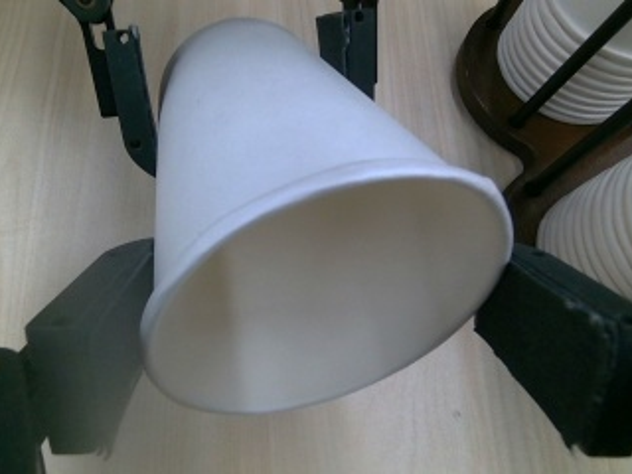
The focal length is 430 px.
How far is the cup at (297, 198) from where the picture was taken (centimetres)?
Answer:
About 5.5 cm
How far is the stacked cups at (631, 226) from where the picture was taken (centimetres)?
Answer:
About 15.4 cm
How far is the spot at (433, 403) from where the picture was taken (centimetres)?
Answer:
About 18.7 cm
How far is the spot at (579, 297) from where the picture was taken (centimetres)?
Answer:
About 7.5 cm
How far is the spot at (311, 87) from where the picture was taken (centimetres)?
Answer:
About 7.8 cm
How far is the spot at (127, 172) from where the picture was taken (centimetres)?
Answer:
About 20.6 cm
